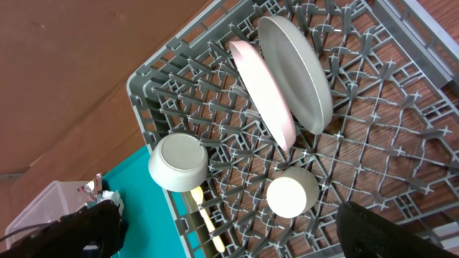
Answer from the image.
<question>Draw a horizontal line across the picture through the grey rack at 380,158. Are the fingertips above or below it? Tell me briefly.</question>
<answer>The fingertips appear below the grey rack at 380,158 in the picture.</answer>
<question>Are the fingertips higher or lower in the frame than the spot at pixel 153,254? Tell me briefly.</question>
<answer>The fingertips are higher in the frame.</answer>
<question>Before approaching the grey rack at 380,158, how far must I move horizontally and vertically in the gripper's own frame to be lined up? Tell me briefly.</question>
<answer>You'd move 10 inches right and 5 inches down.</answer>
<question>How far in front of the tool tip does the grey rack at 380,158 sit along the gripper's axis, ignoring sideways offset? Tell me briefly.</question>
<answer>Looks like 10 inches.</answer>
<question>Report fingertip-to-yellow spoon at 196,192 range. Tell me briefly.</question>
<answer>The fingertips are 16 inches from the yellow spoon at 196,192.</answer>
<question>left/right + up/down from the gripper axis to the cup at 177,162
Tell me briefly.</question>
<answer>Move the gripper 4 inches left and 6 inches down.</answer>
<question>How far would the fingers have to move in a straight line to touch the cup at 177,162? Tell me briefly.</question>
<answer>Approximately 13 inches.</answer>
